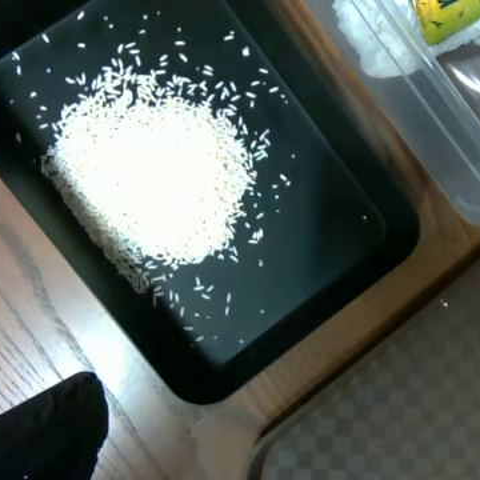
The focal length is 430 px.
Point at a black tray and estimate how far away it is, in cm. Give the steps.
Location: (343, 228)
Endpoints: (49, 236), (291, 42)
Apparent size = √((291 − 49)² + (236 − 42)²) = 310 px
True size ≈ 20.4 cm
Distance = focal length × true size ÷ apparent size = 430 × 20.4 ÷ 310 = 28.3 cm
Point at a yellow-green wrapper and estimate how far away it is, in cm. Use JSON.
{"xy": [447, 19], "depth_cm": 27.4}
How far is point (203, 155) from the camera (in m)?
0.29
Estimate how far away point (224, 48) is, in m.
0.30
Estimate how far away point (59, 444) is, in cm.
7.8
